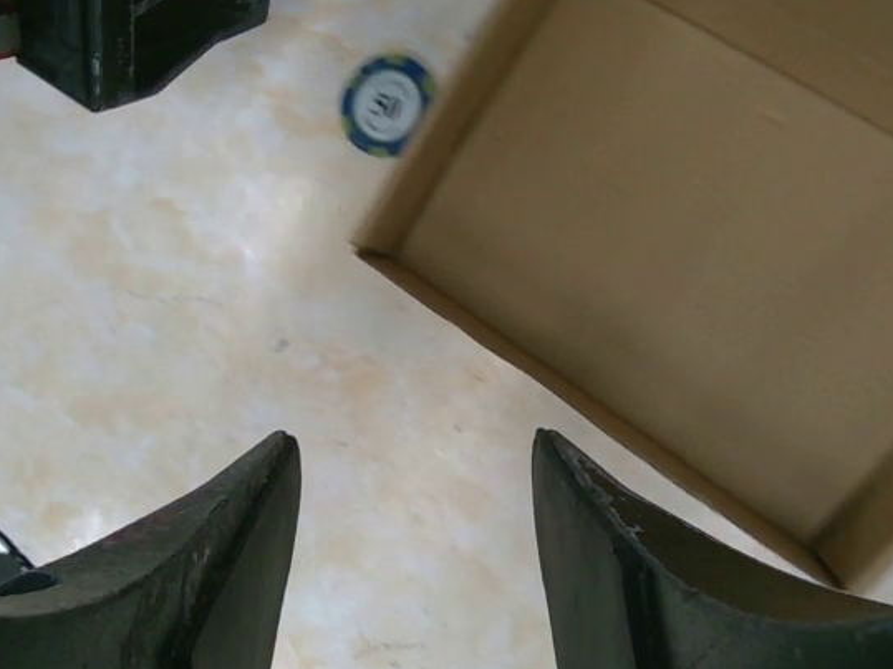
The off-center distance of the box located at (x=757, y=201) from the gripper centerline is 0.116m to the right.
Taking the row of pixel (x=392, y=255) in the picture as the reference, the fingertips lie below it.
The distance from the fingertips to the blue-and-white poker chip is 0.178m.
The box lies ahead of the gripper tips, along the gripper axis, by 0.117m.
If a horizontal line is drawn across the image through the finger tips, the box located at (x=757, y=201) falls above it.
